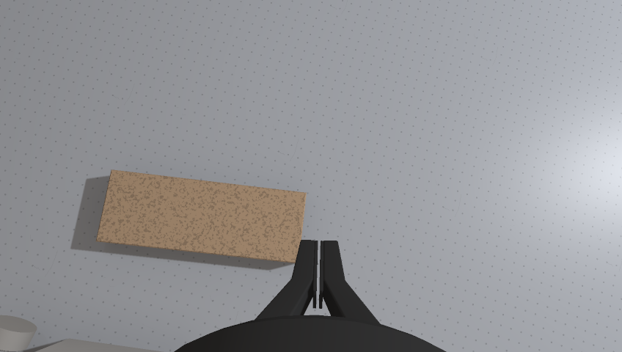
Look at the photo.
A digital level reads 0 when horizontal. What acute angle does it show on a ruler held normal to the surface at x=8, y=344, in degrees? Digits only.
52
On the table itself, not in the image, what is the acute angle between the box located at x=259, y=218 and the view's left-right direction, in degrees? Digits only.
6
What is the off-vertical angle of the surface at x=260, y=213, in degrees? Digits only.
90
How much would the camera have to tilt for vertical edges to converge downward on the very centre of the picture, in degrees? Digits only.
12
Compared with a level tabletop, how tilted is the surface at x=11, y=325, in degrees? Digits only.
90
